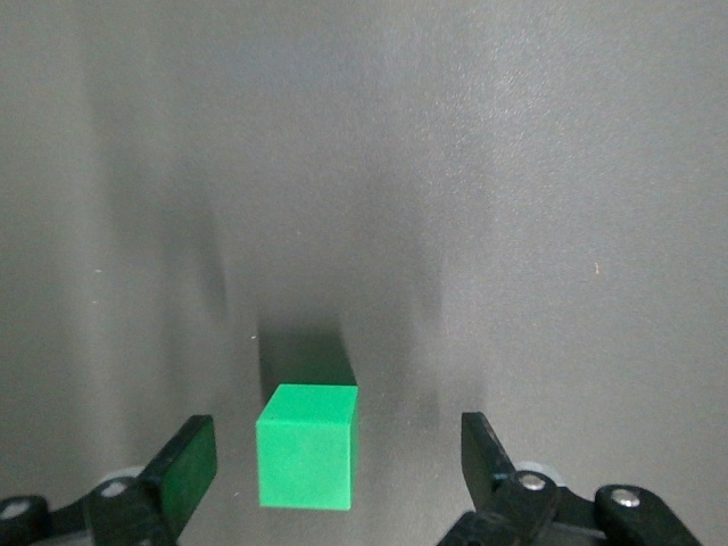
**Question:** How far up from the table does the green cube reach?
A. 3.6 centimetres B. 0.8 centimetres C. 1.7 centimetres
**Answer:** A

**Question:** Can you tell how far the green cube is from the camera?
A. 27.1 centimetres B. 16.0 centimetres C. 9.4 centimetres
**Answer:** B

